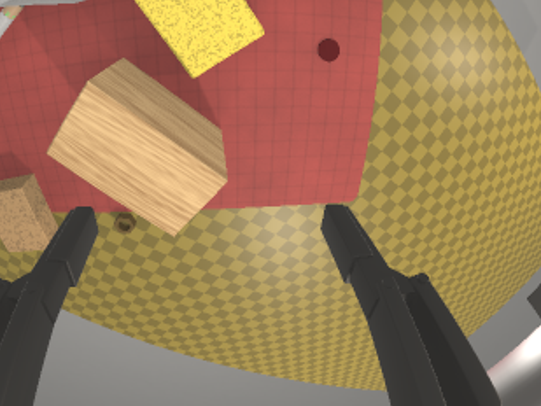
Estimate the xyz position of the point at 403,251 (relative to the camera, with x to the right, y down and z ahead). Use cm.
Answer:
(17.7, 6.4, 40.6)

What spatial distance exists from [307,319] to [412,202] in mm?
218

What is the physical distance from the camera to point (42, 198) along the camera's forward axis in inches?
10.61

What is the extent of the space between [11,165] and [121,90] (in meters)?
0.184

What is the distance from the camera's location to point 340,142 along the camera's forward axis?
0.983ft

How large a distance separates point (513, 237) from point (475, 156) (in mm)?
238

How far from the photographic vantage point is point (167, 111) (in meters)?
0.206

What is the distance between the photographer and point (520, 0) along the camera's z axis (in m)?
0.844

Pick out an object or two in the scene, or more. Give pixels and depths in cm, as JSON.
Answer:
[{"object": "nut", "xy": [123, 226], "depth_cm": 30.6}, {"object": "block", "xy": [142, 147], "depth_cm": 17.5}, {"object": "battery", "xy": [0, 25], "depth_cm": 16.6}, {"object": "box", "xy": [20, 214], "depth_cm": 24.7}, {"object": "coin", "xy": [328, 49], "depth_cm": 24.7}, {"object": "sponge", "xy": [191, 0], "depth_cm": 18.8}]

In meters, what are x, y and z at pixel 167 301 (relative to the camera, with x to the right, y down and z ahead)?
(-0.126, 0.127, 0.384)

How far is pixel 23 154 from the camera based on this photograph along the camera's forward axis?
24.4 centimetres

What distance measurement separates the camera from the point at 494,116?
0.319m

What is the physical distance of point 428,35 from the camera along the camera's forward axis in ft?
0.841

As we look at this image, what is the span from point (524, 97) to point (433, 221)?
0.661ft

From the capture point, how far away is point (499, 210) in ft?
1.348
